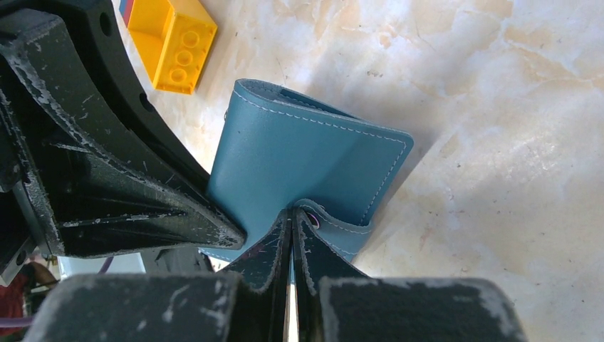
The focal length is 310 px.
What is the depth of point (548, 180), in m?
0.106
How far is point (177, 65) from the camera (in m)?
0.241
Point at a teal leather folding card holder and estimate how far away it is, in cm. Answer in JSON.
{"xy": [305, 157], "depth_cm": 12.8}
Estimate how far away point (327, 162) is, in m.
0.130
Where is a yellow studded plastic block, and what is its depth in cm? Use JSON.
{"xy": [172, 28], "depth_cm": 21.8}
